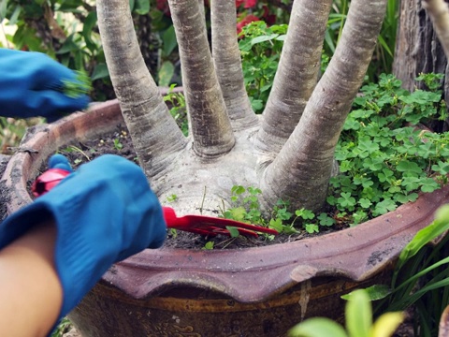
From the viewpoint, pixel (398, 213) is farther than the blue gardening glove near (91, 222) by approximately 26.1 centimeters.
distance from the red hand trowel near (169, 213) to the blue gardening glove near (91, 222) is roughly 23.6 centimeters
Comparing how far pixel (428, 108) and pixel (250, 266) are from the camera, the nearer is pixel (250, 266).
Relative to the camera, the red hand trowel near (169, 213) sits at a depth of 115.8 centimeters.
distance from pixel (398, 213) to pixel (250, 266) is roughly 20.4 centimeters
